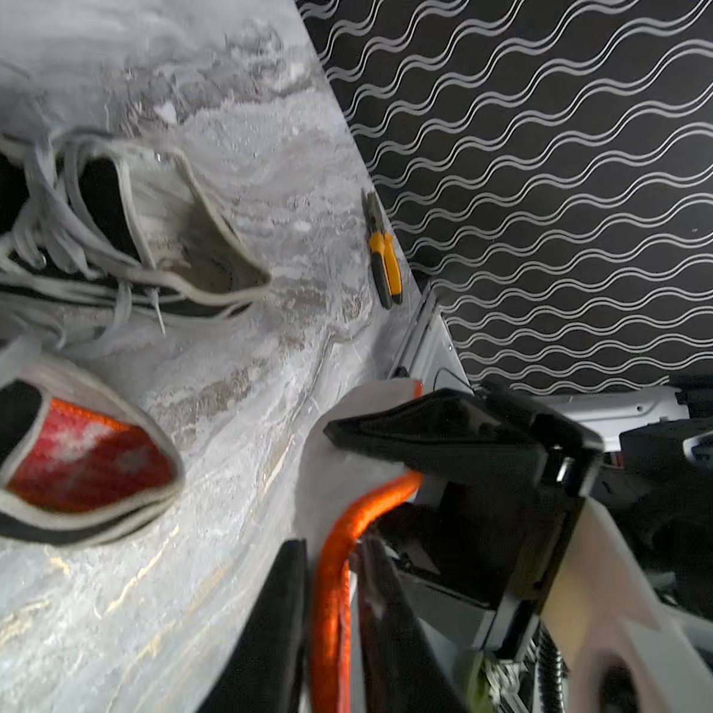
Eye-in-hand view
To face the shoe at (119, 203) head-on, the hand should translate 114 mm left and 52 mm up.
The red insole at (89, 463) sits 241 mm from the camera.
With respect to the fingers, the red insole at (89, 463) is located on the left.
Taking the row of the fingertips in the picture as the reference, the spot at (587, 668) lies below it.
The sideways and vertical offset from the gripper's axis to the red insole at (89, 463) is 148 mm left and 85 mm down.
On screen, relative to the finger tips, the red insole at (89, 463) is higher.
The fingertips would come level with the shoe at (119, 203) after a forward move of 155 mm.
